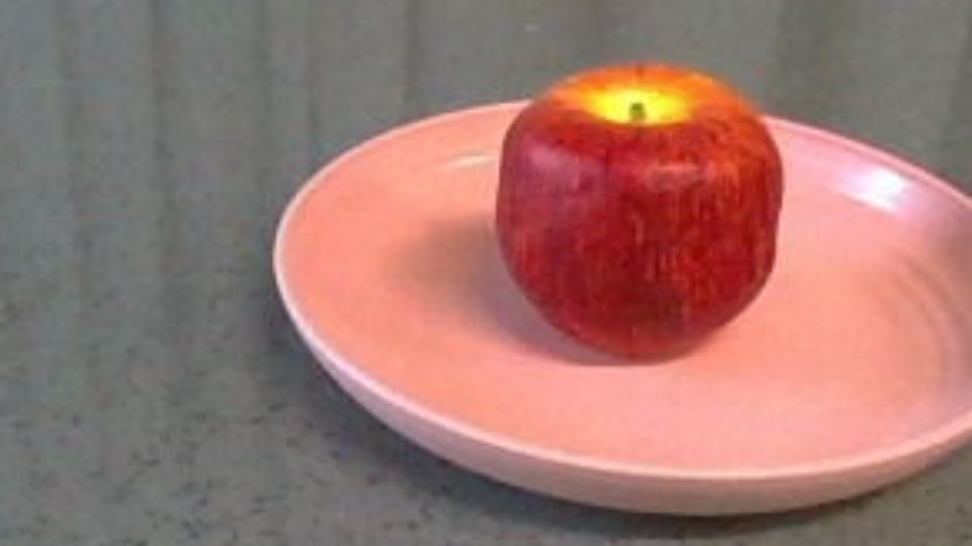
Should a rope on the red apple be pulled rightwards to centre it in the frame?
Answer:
No.
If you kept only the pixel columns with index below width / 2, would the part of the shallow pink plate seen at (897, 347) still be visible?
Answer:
No.
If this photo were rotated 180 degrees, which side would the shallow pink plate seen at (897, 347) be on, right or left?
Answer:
Left.
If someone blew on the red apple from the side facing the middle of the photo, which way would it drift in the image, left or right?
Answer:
Right.
